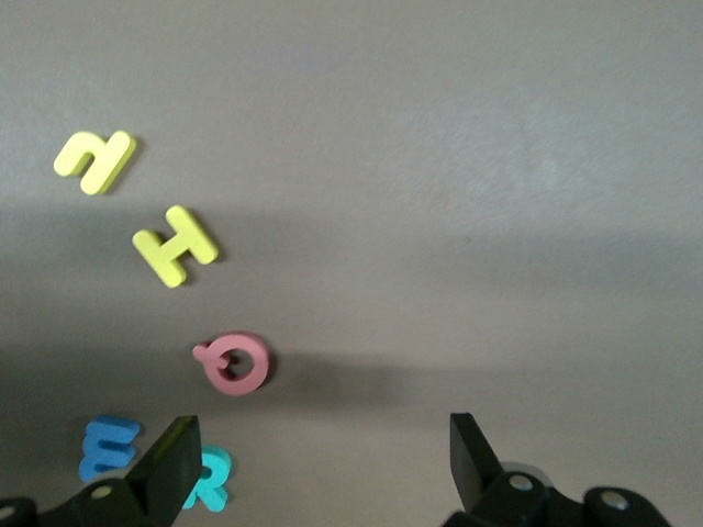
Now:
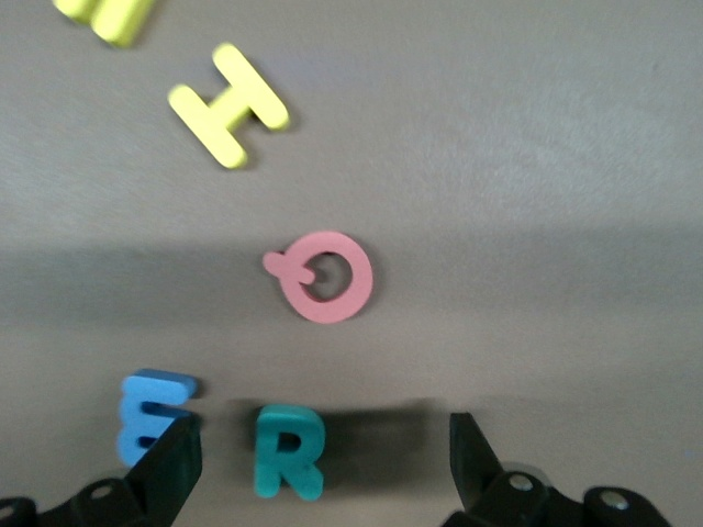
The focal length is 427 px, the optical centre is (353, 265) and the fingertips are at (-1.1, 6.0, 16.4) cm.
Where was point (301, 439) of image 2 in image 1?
[212, 470]
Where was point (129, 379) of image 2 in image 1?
[89, 424]
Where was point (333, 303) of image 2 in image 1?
[241, 381]
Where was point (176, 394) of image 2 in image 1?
[124, 435]
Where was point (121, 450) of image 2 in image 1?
[83, 474]
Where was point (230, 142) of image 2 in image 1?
[172, 271]
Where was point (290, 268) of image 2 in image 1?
[211, 357]
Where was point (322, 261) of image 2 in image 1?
[235, 351]
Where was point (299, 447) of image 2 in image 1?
[210, 475]
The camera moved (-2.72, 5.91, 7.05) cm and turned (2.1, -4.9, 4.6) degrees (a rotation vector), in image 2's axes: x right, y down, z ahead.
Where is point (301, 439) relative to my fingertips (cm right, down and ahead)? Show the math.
Same point in image 1: (212, 470)
Lens distortion: small
Without the rotation = (212, 470) rotated by (-2.1, 4.9, -4.6) degrees = (266, 494)
Parallax in y = 494 − 439 = 55 px
Pixels from centre = 494 − 265 = 229 px
Depth = (focal length × move down − pixels from centre × move ahead) ÷ parallax = (427 × 5.91 − 229 × 7.05) ÷ 55 = (2523.57 − 1614.45) ÷ 55 = 909.12 ÷ 55 = 16.5 cm
Right of the camera = (x − centre x) × depth ÷ focal length = (301 − 353) × 16.5 ÷ 427 = -2.0 cm
Down from the camera = (y − centre y) × depth ÷ focal length = (439 − 265) × 16.5 ÷ 427 = 6.7 cm
From the fingertips = (right, down, depth) − fingertips = (-2.0, 6.7, 16.5) − (-1.1, 6.0, 16.4) = (-0.9, 0.7, 0.1) cm
Between the fingers? yes
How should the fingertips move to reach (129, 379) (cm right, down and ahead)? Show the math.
Same point in image 1: (89, 424)
Lens distortion: small
Without the rotation = (89, 424) rotated by (-2.1, 4.9, -4.6) degrees = (147, 453)
Parallax in y = 453 − 379 = 74 px
Pixels from centre = 453 − 265 = 188 px
Depth = (focal length × move down − pixels from centre × move ahead) ÷ parallax = (427 × 5.91 − 188 × 7.05) ÷ 74 = (2523.57 − 1325.4) ÷ 74 = 1198.17 ÷ 74 = 16.2 cm
Right of the camera ≈ -8.7 cm
Down from the camera ≈ 4.4 cm
From the fingertips = (right, down, depth) − fingertips = (-8.7, 4.4, 16.2) − (-1.1, 6.0, 16.4) = (-7.6, -1.6, -0.2) cm
Between the fingers? no
